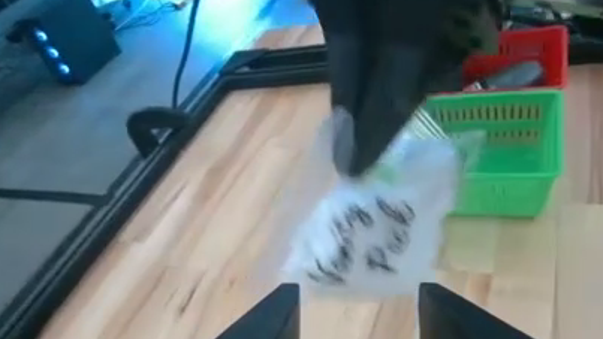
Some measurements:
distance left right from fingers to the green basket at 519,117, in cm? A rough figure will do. right by 17 cm
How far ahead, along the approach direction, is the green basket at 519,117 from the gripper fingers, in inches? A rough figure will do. 14 in
